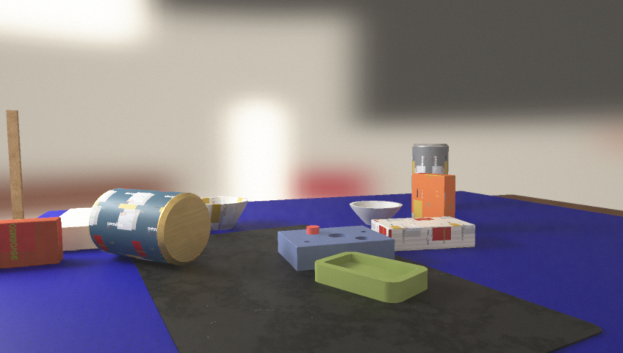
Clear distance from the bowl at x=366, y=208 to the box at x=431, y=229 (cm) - 7 cm
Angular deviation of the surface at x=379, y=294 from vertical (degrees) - 0 deg
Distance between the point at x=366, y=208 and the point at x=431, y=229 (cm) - 14 cm
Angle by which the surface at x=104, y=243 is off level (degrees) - 61 deg
